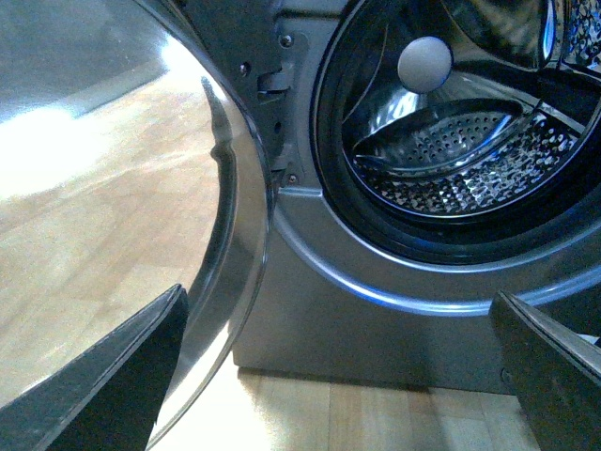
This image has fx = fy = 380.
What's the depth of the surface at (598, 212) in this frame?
44.0cm
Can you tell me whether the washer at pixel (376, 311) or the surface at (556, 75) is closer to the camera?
the washer at pixel (376, 311)
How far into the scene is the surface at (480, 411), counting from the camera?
64.0cm
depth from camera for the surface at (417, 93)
81.0cm
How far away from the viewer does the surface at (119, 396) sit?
6.9cm
